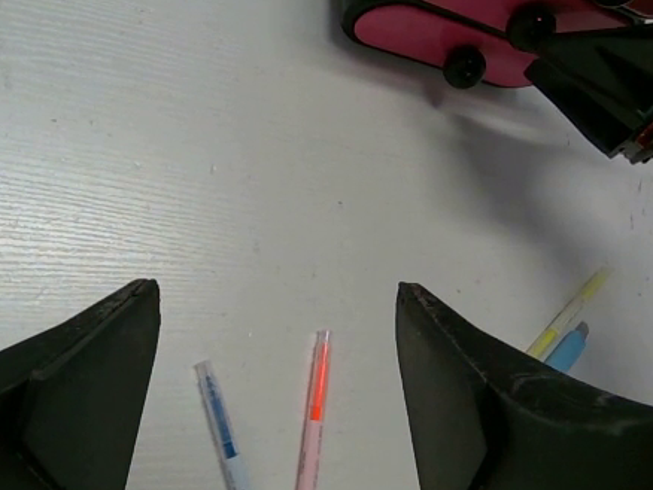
From the viewpoint, the point at (482, 54) is farther than the point at (148, 472) by approximately 12.2 cm.
Along the camera's viewing axis, the point at (108, 133) is 31.5 cm out.
In camera coordinates, the point at (431, 285) has a depth of 41.8 cm.
From the point at (431, 285) to the point at (148, 472) it is 22.3 cm.
The depth of the point at (184, 326) is 31.9 cm.
The depth at the point at (84, 300) is 29.3 cm.
The point at (67, 124) sits 30.4 cm from the camera.
The segment joining the point at (184, 326) and the point at (108, 133) has a length of 11.5 cm.
